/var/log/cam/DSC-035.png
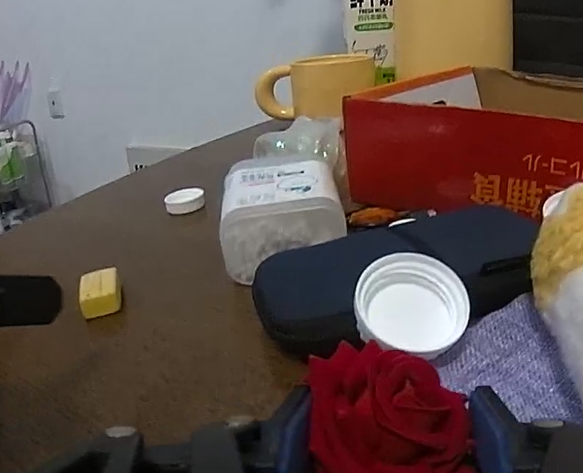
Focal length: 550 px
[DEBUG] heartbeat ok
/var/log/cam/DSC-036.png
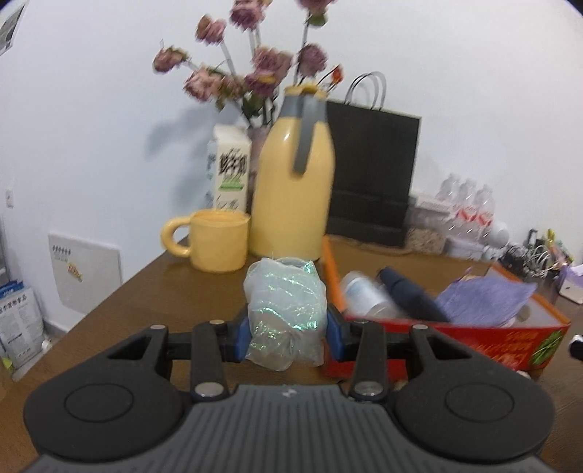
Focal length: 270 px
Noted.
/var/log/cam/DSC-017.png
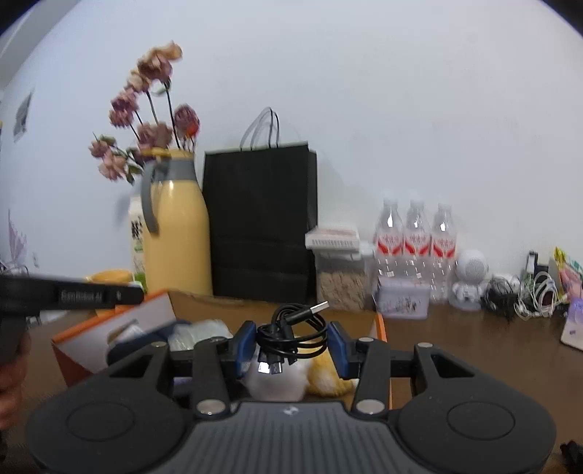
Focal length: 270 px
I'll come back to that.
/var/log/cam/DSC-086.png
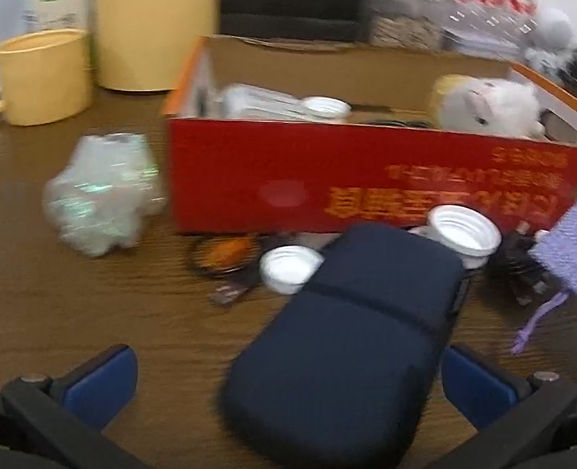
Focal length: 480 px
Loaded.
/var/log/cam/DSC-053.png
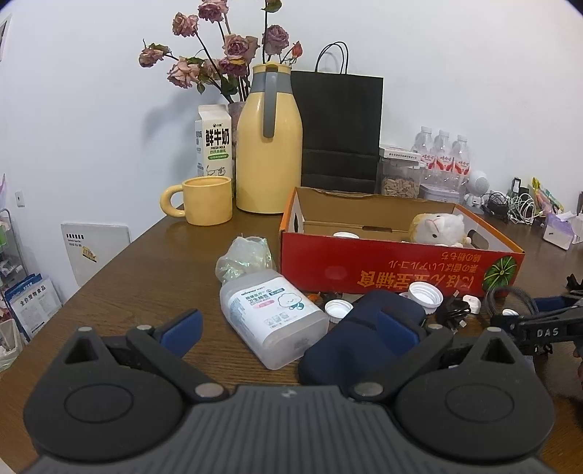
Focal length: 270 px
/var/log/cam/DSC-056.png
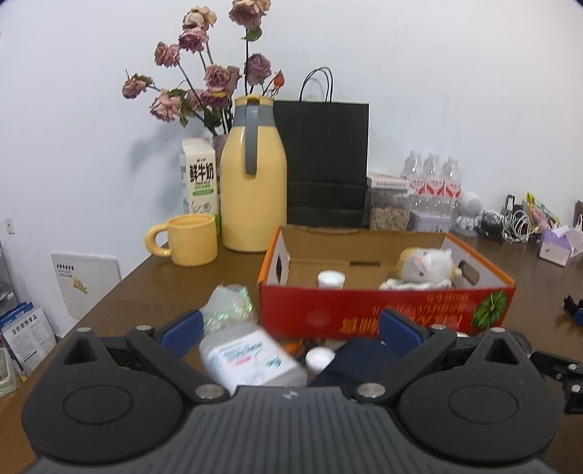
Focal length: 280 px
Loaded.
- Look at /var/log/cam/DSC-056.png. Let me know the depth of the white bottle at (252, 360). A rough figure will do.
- 213 millimeters
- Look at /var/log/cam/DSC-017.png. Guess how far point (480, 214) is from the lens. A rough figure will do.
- 531 millimeters
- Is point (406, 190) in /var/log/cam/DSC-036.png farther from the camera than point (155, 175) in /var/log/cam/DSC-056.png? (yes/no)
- no
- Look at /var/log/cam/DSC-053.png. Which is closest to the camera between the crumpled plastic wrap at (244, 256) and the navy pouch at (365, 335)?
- the navy pouch
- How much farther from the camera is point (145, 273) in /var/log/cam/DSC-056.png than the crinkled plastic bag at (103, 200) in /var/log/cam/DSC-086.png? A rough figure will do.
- 223 millimeters
